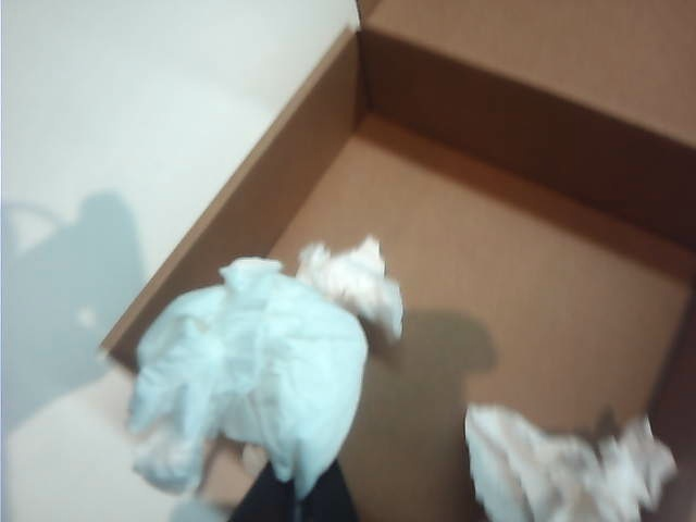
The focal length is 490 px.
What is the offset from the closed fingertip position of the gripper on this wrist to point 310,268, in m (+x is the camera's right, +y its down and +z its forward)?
(-0.010, -0.033, 0.121)

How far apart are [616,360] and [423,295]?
0.294 feet

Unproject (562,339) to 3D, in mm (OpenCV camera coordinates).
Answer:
(95, 37, 227)

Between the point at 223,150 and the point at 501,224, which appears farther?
the point at 223,150

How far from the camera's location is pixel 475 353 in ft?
0.754

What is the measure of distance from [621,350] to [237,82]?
0.264 m

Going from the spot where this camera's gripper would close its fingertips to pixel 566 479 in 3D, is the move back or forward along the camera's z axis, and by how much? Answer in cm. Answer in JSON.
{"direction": "forward", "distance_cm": 8.3}

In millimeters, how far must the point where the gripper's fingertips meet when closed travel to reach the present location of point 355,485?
134

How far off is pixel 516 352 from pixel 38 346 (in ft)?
0.799

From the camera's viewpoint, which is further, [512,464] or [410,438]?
[410,438]

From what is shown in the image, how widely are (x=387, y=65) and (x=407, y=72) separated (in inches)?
0.45

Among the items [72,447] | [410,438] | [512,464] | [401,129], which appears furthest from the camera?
[401,129]

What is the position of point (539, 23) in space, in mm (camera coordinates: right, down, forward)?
(85, -107, 226)

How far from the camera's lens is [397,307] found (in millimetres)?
216

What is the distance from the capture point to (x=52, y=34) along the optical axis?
0.357 metres

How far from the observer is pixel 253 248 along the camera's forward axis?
0.824ft

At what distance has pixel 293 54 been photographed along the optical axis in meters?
0.318

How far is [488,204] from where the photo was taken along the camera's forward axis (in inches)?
10.19

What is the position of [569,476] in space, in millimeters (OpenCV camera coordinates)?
(77, 78, 178)

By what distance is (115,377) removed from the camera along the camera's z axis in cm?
25.0

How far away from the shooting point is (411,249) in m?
0.255

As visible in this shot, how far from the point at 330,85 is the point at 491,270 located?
0.122 metres

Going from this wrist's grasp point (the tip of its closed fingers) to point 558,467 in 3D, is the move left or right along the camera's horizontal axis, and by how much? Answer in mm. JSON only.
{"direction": "right", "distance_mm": 85}

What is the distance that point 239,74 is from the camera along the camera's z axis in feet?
1.044

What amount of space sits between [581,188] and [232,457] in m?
0.210

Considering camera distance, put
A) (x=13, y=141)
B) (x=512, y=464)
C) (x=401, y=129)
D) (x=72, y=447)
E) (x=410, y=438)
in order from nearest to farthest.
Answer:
(x=512, y=464) → (x=410, y=438) → (x=72, y=447) → (x=401, y=129) → (x=13, y=141)

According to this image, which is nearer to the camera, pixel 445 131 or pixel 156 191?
pixel 445 131
